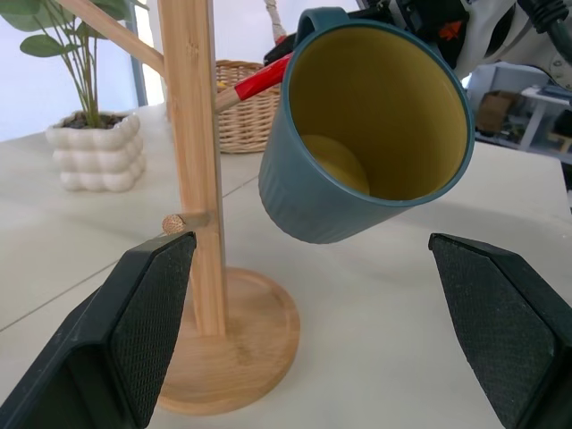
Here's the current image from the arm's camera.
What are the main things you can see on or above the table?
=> A mug, a wooden stand, a potted plant and a basket
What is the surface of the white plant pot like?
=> Bumpy, with rounded bulges
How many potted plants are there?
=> One
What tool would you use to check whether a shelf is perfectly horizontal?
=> A spirit level
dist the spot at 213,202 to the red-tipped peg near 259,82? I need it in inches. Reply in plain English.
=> That's roughly 2.6 inches.
